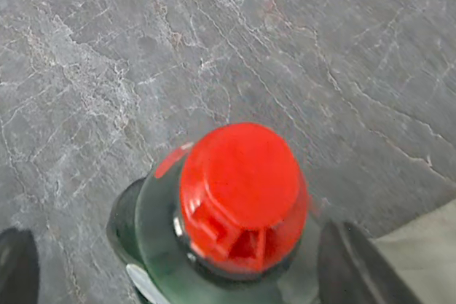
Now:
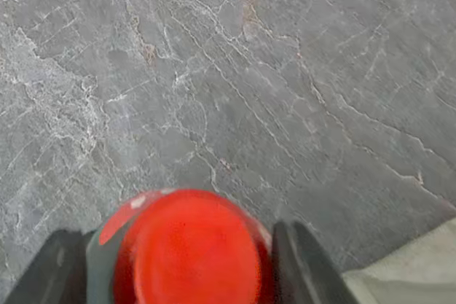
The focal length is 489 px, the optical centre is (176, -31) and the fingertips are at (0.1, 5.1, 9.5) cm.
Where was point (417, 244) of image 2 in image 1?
[425, 219]
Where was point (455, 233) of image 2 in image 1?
out of view
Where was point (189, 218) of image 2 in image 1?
[244, 138]
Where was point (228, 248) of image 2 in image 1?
[275, 159]
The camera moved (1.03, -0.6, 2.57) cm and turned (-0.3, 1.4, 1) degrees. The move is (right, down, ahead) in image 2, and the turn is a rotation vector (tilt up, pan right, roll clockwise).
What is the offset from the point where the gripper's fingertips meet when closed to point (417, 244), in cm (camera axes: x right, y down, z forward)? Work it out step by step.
Same point in image 1: (425, 219)
Lens distortion: small
Corrected for the turn = (425, 219) rotated by (0.3, -1.4, -1) degrees = (414, 209)
Disparity in y = 209 − 244 = -35 px
Pixels from centre = 209 − (-31) = 240 px
Depth = (focal length × move down − pixels from centre × move ahead) ÷ disparity = (489 × (-0.6) − 240 × 2.57) ÷ (-35) = (-293.4 − 616.8) ÷ (-35) = -910.2 ÷ (-35) = 26.0 cm
Right of the camera ≈ 12.9 cm
Down from the camera ≈ 13.7 cm
From the fingertips = (right, down, depth) − fingertips = (12.9, 13.7, 26.0) − (0.1, 5.1, 9.5) = (12.8, 8.6, 16.5) cm
If I closed now, would that point be between the fingertips? no
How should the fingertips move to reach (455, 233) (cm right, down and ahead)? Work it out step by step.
Same point in image 1: out of view, so can't triangulate
Depth ≈ 25.5 cm
Right of the camera ≈ 14.6 cm
Down from the camera ≈ 12.9 cm
From the fingertips = (right, down, depth) − fingertips = (14.6, 12.9, 25.5) − (0.1, 5.1, 9.5) = (14.5, 7.8, 16.0) cm
If I closed now, would that point be between the fingertips? no
